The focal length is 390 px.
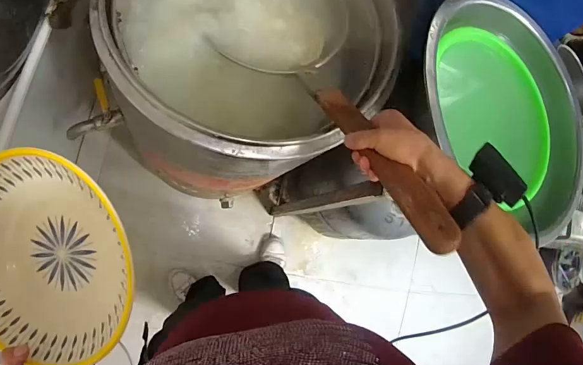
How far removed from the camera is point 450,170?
36.7 cm

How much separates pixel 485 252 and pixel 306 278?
39.44 inches

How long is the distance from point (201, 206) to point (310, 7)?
0.777 meters

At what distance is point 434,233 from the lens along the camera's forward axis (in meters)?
0.330

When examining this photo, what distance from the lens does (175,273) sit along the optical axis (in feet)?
4.015

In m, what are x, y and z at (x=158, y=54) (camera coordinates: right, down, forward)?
(-0.220, -0.216, 0.602)

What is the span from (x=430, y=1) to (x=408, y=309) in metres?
1.190

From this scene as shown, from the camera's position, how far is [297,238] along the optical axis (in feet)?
4.457

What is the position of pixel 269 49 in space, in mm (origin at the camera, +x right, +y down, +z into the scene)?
(-33, -226, 639)

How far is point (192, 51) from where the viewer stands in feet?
2.001

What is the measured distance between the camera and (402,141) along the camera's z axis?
1.281 feet

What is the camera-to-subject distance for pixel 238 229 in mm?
1300

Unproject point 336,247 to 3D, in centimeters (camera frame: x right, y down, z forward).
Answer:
(17.4, 23.9, 142.7)

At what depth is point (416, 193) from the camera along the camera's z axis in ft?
1.177

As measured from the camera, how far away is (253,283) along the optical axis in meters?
1.095
